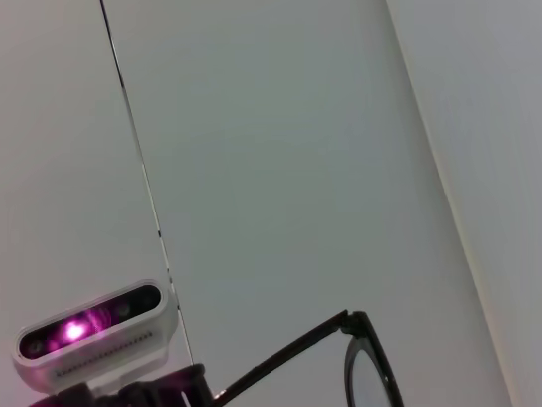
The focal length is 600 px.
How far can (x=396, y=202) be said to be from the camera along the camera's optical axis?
761mm

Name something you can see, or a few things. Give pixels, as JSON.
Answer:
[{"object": "glasses", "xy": [371, 381]}]

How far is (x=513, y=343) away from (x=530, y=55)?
0.351 m

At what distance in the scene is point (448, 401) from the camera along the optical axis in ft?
2.486

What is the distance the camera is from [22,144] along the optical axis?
669 mm

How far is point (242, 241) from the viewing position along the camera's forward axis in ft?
2.357

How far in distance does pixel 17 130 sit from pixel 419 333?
531mm

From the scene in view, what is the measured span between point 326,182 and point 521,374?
0.336m

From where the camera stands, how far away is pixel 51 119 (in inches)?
26.66

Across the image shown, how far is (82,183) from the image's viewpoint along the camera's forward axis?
2.226ft

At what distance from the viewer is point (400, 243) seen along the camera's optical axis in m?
0.759

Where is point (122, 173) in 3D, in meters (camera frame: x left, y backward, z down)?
(0.170, -0.688, -0.034)

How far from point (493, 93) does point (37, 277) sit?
1.734ft

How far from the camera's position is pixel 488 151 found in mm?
687

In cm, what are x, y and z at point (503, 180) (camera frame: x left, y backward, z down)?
(-25.8, -67.9, -2.6)
